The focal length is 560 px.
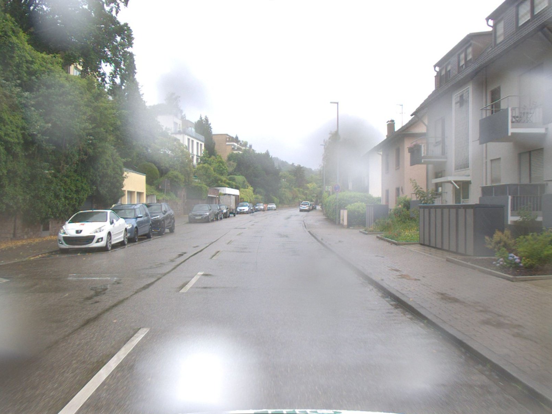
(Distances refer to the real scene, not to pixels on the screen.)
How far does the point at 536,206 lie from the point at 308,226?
19684mm

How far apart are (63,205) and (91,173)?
334 cm

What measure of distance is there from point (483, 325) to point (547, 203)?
34.2 feet

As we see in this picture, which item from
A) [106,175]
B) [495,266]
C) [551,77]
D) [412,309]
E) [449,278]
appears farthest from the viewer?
[106,175]

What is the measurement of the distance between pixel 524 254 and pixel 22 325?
32.1 feet

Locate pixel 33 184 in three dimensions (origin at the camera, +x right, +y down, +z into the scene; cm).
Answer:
(-1010, -91, 2305)

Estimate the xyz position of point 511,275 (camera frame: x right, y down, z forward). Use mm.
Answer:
(4599, 1272, 10928)

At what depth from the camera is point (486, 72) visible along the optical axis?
24225mm

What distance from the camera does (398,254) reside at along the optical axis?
16.8 meters

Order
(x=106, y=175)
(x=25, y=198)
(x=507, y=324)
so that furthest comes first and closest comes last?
(x=106, y=175), (x=25, y=198), (x=507, y=324)

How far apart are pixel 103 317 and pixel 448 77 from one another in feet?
91.2

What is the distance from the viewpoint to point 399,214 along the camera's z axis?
3039cm

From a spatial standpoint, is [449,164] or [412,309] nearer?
[412,309]

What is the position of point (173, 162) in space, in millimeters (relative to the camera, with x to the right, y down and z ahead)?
(-11684, -4848, 63139)

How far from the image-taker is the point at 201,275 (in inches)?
498

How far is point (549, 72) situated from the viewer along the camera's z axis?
18681 mm

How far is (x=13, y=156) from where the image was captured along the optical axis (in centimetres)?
2114

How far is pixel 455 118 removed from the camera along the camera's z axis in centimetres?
2685

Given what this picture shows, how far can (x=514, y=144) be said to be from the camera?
70.6 feet

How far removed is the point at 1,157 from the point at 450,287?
15981mm

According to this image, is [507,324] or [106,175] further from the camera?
[106,175]

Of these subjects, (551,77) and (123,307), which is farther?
(551,77)

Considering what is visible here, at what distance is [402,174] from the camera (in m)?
41.2
